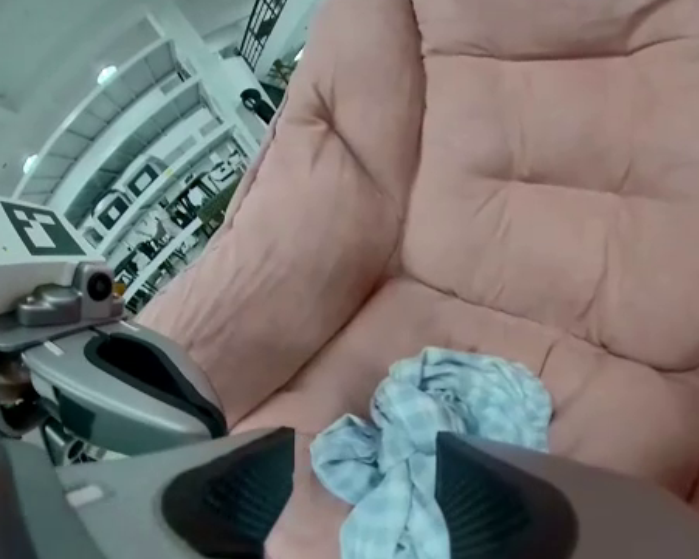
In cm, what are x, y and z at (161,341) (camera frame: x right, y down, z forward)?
(-12.8, 3.7, 13.1)

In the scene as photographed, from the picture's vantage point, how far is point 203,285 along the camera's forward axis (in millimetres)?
220

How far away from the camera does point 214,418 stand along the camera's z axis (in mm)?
93

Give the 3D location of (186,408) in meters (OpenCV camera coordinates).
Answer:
(-0.078, 0.058, 0.088)

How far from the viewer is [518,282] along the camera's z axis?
0.688 feet

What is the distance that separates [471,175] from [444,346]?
19.1 cm

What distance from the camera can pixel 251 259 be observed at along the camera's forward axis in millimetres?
236

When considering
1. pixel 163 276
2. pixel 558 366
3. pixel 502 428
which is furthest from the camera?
pixel 163 276

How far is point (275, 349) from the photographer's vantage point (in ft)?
0.78

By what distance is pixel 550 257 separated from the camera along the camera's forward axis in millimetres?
183

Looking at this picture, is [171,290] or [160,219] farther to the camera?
[160,219]

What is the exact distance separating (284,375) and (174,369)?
0.504 ft

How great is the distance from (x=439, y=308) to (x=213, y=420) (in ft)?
0.80

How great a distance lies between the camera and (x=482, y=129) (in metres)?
0.22

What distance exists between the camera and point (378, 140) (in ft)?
0.90

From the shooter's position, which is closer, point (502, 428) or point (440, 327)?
point (502, 428)

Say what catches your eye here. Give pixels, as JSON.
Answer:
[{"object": "checked cloth", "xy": [431, 432]}]

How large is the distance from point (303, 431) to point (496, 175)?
0.34 m
